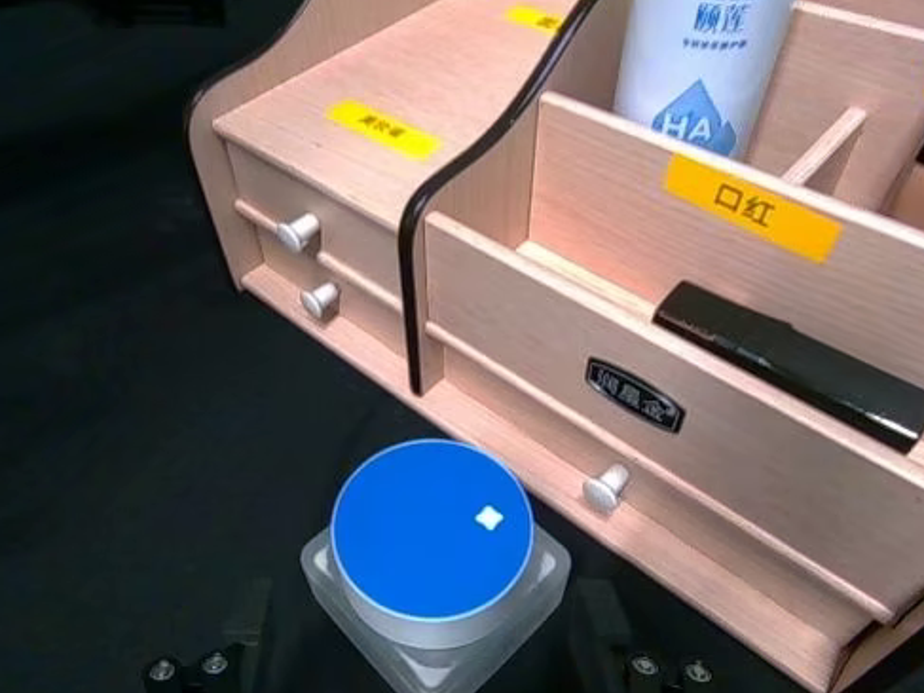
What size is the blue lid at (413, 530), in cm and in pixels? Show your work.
Real size ≈ 5.2 cm
Edge pixels: (331, 530), (532, 530)
Size in the image = 532 - 331 = 201 px
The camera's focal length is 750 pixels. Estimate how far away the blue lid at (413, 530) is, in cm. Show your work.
Distance from the camera = focal length × real size / size in the image = 750 × 5.2 / 201 = 19.4 cm
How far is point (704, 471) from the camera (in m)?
0.202
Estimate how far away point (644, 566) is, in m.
0.237
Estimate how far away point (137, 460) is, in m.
0.285
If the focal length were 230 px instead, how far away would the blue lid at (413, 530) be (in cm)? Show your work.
Distance from the camera = focal length × real size / size in the image = 230 × 5.2 / 201 = 6.0 cm
